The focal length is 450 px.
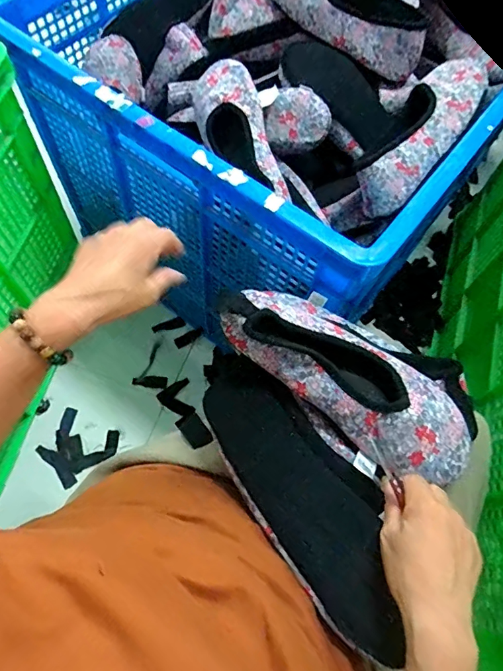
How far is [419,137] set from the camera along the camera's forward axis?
2.001ft

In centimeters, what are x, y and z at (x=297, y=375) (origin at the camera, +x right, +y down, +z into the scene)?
(4.3, 3.8, 42.5)

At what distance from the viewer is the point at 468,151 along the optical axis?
583 millimetres

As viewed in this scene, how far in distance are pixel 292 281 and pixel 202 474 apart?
0.295 metres

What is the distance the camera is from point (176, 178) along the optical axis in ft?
2.060

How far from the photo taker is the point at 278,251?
0.600m

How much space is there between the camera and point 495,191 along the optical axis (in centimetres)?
103.5

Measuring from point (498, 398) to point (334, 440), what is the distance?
372 millimetres

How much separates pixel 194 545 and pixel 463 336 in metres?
0.747

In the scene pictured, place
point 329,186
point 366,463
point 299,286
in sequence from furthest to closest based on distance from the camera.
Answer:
1. point 329,186
2. point 299,286
3. point 366,463

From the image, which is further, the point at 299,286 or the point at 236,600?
the point at 299,286

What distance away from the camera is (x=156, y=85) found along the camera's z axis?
0.770m

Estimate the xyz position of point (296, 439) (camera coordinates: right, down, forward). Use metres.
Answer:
(0.042, 0.099, 0.431)

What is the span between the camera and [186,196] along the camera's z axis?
0.649m

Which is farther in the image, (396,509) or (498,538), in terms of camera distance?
(498,538)

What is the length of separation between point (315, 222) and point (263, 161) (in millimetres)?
153

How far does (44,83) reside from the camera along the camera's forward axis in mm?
653

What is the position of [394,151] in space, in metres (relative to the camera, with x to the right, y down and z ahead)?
(0.189, -0.244, 0.598)

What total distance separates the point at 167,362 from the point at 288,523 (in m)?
0.641

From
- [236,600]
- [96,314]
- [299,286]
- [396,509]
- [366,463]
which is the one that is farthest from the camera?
[299,286]

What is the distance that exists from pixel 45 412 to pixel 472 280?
92.6 centimetres

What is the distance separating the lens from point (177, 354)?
99.4 cm

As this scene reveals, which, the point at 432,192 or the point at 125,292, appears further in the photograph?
the point at 432,192
